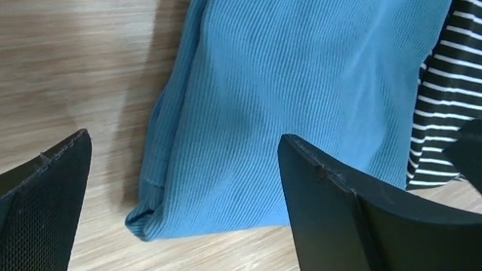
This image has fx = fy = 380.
Which side of the image centre is crowded by the striped cloth @ column 462, row 88, right or left?
Right
Which side border of the image, right or left, has more space between it and the striped cloth @ column 462, row 88?
Left
